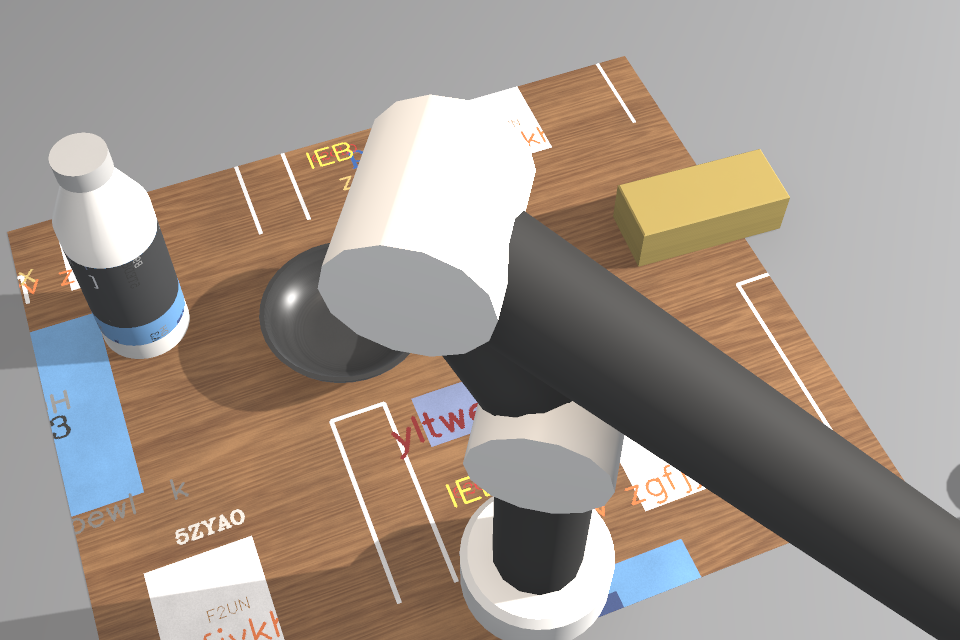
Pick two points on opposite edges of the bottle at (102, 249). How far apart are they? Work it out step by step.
Real size ≈ 5.2 cm
Endpoints: (70, 264), (158, 225)
Size in pixels = √((158 − 70)² + (264 − 225)²) = 96 px
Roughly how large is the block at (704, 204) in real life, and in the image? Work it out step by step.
Real size ≈ 10.7 cm
Endpoints: (619, 228), (781, 184)
Size in pixels = √((781 − 619)² + (228 − 184)²) = 168 px
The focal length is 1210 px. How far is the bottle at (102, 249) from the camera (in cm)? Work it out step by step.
Depth = focal length × real size / size in pixels = 1210 × 5.2 / 96 = 65.5 cm
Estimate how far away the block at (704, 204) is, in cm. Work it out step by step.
Depth = focal length × real size / size in pixels = 1210 × 10.7 / 168 = 77.1 cm
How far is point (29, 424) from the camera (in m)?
0.710
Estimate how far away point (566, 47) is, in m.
0.889
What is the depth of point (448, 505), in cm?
68.1
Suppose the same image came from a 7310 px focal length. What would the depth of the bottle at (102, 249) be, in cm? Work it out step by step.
Depth = focal length × real size / size in pixels = 7310 × 5.2 / 96 = 396.0 cm
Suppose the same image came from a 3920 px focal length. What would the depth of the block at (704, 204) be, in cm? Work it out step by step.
Depth = focal length × real size / size in pixels = 3920 × 10.7 / 168 = 249.7 cm
